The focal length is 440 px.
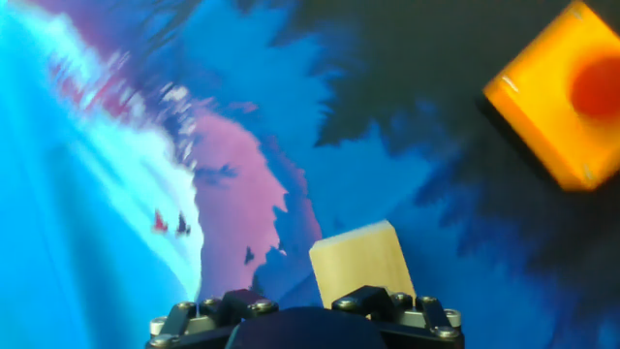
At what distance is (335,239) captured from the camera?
12.27 inches

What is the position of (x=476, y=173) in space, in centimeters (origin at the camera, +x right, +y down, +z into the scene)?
(12.4, 0.2, 33.4)

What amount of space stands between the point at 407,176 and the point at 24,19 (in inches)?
13.79

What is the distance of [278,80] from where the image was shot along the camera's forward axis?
1.155 feet

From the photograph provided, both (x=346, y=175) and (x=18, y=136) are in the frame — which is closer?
(x=346, y=175)

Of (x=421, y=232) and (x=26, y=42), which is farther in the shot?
(x=26, y=42)

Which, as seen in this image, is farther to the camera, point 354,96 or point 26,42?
point 26,42

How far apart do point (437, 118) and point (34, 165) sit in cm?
33.3

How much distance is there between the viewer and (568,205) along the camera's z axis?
1.071 feet

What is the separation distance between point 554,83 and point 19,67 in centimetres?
41.3

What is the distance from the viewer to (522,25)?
0.334 meters

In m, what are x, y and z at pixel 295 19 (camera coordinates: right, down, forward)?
(-0.014, -0.121, 0.352)

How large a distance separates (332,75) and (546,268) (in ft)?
0.713

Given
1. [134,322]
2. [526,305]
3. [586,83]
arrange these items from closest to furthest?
[586,83] < [526,305] < [134,322]

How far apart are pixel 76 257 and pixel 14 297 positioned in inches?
2.51

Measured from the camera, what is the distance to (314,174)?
346 mm

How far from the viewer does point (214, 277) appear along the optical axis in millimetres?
351

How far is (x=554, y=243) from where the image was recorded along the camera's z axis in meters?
0.326

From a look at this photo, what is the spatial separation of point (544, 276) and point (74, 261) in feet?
1.213

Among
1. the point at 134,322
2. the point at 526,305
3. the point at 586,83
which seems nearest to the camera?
the point at 586,83

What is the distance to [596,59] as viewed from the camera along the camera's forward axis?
0.247 m

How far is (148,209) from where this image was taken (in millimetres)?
358

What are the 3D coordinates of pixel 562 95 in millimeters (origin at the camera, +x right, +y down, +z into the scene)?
(152, -46, 268)
